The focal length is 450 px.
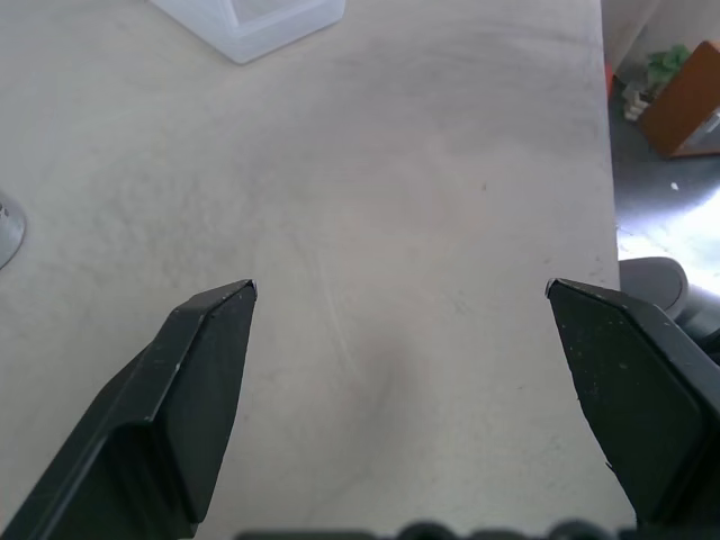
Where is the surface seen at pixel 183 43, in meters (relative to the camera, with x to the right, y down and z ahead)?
(-0.103, -0.136, 0.258)

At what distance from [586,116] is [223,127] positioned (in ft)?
0.702

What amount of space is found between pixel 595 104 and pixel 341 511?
0.909 feet

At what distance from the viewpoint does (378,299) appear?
0.176 m

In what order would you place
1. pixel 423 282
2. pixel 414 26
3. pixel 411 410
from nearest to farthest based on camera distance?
pixel 411 410 < pixel 423 282 < pixel 414 26

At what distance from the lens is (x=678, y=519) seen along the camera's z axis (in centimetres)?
6.4

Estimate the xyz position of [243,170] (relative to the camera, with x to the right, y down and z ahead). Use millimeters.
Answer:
(-54, -48, 208)

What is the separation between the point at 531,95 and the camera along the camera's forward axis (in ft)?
0.894

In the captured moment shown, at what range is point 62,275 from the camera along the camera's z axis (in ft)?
0.546

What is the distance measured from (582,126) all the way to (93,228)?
26.4 centimetres

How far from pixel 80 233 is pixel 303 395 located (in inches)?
4.48

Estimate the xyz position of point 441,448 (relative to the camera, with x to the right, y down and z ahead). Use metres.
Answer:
(0.028, 0.058, 0.146)

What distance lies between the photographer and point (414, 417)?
150mm

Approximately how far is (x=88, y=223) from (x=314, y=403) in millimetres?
121

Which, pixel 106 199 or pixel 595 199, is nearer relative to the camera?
pixel 106 199

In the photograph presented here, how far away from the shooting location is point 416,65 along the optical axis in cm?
27.5

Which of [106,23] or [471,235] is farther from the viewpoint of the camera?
[106,23]

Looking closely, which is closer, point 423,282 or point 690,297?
point 423,282

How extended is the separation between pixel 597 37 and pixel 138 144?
0.330 metres

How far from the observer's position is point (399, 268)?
186 millimetres

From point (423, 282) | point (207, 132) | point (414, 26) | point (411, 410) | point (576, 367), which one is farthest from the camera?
point (414, 26)

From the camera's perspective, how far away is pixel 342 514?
13.1 cm

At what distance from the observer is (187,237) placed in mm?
183
